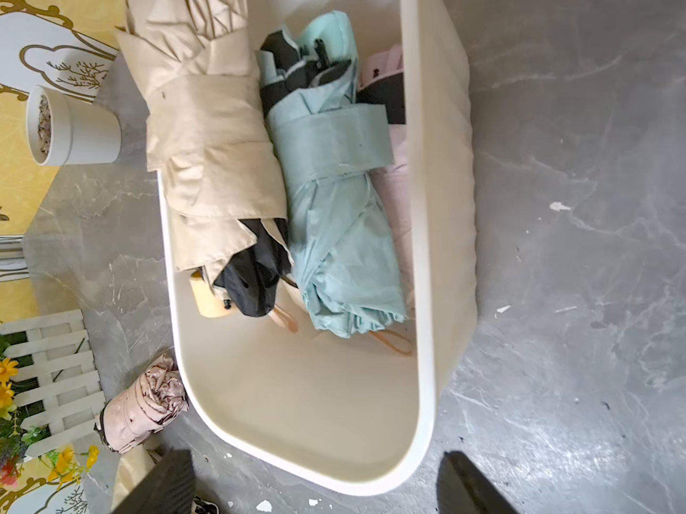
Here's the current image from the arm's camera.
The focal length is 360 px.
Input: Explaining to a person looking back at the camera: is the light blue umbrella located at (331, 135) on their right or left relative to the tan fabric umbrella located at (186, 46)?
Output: Left.
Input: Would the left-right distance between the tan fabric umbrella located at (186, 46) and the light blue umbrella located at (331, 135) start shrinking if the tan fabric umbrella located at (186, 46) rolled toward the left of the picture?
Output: No.
